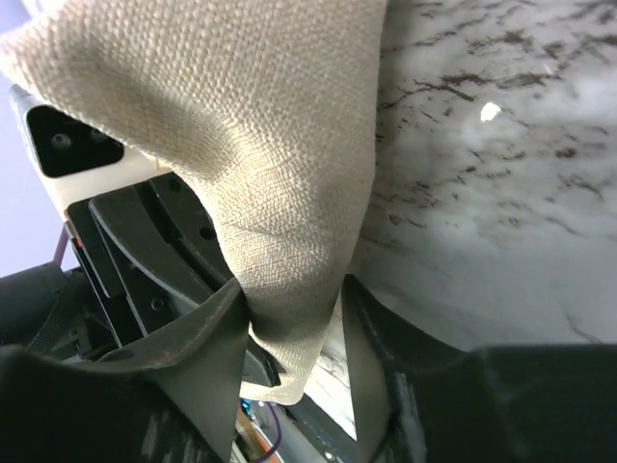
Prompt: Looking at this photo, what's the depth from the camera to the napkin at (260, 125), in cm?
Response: 7.8 cm

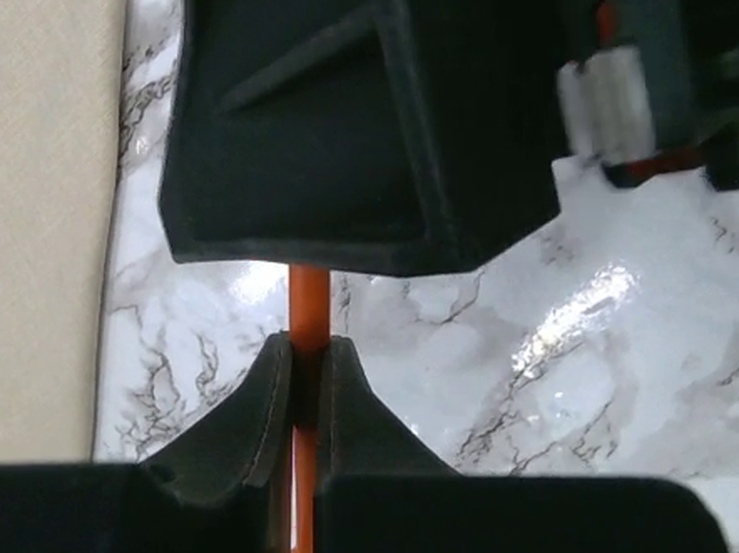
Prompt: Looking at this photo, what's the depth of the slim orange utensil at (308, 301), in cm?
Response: 13.3 cm

